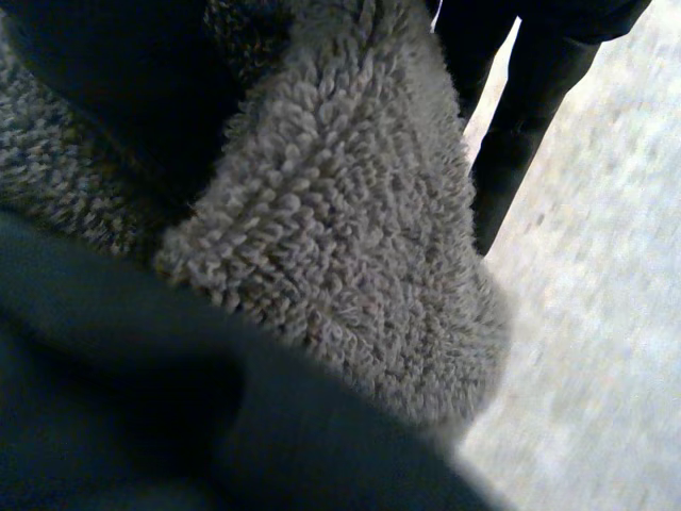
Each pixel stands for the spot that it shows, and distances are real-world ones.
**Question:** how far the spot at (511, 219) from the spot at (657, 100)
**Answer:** 24.4 centimetres

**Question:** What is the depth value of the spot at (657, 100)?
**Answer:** 52.3 centimetres

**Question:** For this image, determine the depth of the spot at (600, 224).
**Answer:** 50.1 centimetres

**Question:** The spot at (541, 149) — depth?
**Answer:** 52.5 centimetres

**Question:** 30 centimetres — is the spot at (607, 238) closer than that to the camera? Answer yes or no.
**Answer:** No

